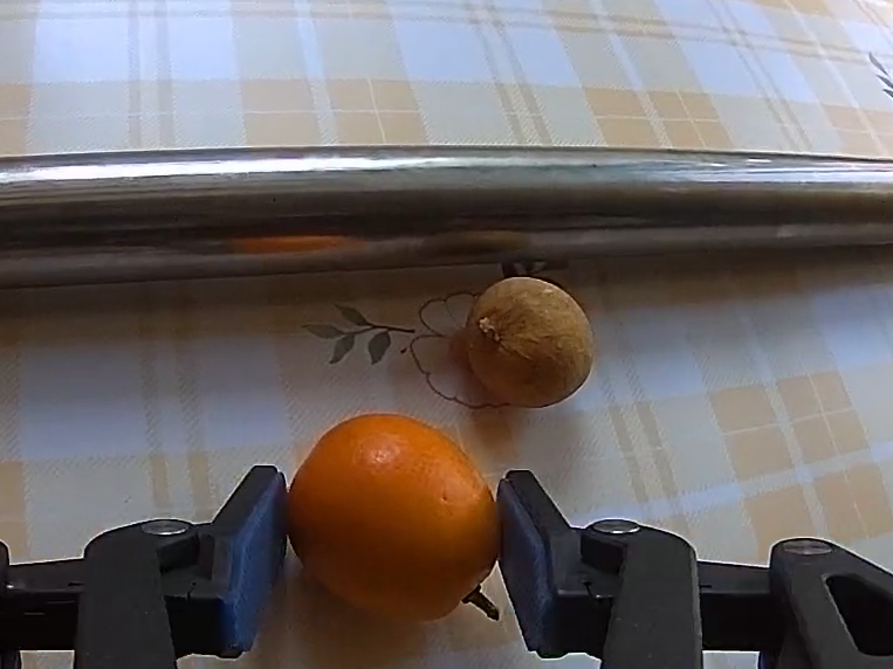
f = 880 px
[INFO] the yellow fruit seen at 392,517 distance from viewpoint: 13.4 cm
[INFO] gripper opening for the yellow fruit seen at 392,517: 3.5 cm
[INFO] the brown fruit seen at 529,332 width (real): 2.8 cm
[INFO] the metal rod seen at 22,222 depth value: 16.4 cm
